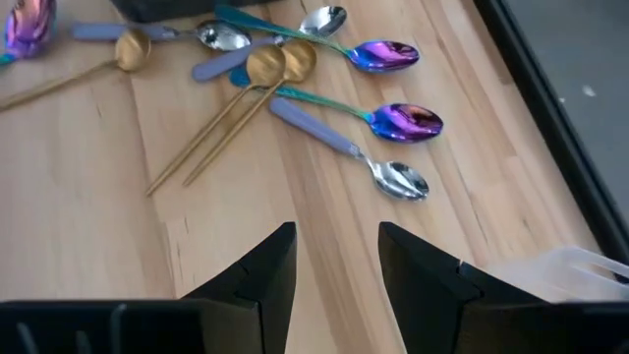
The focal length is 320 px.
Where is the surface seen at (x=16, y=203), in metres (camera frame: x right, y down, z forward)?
(-0.239, 0.020, 0.255)

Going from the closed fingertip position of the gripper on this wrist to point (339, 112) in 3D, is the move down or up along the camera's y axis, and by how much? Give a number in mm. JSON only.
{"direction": "up", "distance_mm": 84}

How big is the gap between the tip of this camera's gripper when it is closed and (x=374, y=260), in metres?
0.186

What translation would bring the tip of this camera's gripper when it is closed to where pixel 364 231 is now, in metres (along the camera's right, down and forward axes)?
(0.035, 0.029, 0.178)

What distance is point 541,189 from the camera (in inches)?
12.82

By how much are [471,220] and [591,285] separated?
13.2 centimetres

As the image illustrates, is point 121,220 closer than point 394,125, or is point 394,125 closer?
point 121,220

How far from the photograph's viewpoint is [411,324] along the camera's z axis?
0.267ft

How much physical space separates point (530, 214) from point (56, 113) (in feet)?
1.494

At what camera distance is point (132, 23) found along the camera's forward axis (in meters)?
0.310

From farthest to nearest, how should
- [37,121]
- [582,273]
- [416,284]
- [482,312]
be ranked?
[582,273]
[37,121]
[416,284]
[482,312]

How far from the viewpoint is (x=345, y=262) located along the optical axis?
278mm

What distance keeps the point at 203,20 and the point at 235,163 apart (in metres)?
0.158

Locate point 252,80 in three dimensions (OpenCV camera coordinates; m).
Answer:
(-0.058, -0.094, 0.305)

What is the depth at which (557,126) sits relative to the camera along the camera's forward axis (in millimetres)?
326

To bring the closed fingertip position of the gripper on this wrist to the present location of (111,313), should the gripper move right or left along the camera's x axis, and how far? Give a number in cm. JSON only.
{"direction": "left", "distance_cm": 3.2}

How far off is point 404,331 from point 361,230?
203mm

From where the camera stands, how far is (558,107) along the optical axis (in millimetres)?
330

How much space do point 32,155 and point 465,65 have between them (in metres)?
0.430

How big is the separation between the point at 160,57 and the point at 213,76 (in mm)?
55

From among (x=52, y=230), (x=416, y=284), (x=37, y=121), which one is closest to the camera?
(x=416, y=284)

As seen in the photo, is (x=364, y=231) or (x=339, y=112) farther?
(x=339, y=112)

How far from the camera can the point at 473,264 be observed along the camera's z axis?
0.294 metres

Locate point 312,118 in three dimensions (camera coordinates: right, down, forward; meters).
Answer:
(-0.001, -0.057, 0.302)

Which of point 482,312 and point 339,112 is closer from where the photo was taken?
point 482,312

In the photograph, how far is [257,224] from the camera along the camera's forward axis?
27.6 cm

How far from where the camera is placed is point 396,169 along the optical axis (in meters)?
0.298
